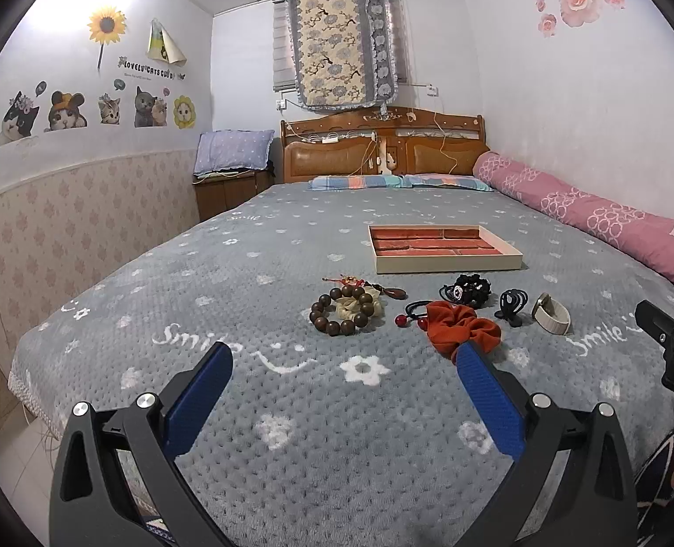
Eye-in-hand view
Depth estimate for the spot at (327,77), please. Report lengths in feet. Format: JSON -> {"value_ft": 6.1}
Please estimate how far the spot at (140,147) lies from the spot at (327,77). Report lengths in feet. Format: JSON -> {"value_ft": 5.2}
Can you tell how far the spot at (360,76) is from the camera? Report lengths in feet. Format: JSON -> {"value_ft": 6.1}
